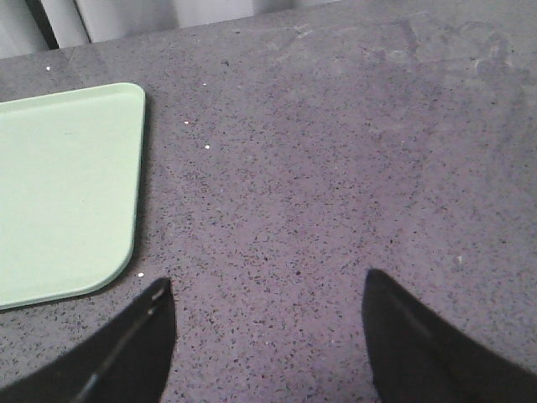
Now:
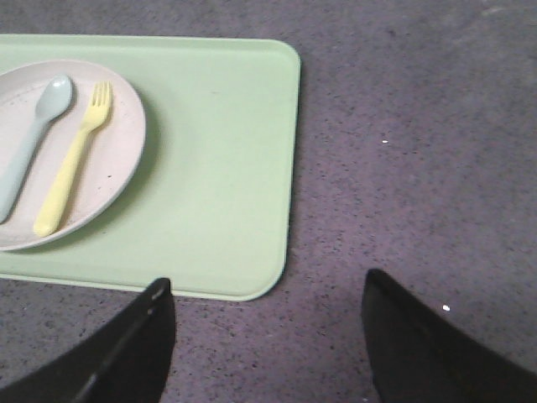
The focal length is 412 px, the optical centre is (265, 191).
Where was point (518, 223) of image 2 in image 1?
[342, 170]
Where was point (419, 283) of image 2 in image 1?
[263, 235]
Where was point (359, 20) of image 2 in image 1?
[198, 60]
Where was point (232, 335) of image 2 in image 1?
[84, 328]
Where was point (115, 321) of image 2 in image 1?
on the gripper
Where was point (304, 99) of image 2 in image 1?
[153, 122]
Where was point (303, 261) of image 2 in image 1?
[155, 245]
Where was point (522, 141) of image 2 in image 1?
[338, 113]
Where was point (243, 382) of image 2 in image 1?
hidden
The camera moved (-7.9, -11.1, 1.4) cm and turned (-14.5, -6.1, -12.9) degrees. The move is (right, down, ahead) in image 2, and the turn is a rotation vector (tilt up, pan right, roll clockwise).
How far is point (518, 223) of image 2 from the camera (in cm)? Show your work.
Same point in image 1: (342, 170)
Lens distortion: small
Without the rotation = (342, 170) rotated by (14.5, 6.1, 12.9) degrees = (408, 85)
Shift in y = 85 - 223 = -138 px
Pixels from centre = 85 - 191 = -106 px
Depth = (focal length * move down - pixels from centre * move ahead) / shift = (412 * (-11.1) - (-106) * 1.4) / (-138) = (-4573.2 - (-148.4)) / (-138) = -4424.8 / (-138) = 32.1 cm
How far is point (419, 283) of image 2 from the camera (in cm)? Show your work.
Same point in image 1: (263, 235)
Lens distortion: small
Without the rotation = (263, 235) rotated by (14.5, 6.1, 12.9) degrees = (309, 134)
Shift in y = 134 - 283 = -149 px
Pixels from centre = 134 - 191 = -57 px
Depth = (focal length * move down - pixels from centre * move ahead) / shift = (412 * (-11.1) - (-57) * 1.4) / (-149) = (-4573.2 - (-79.8)) / (-149) = -4493.4 / (-149) = 30.2 cm
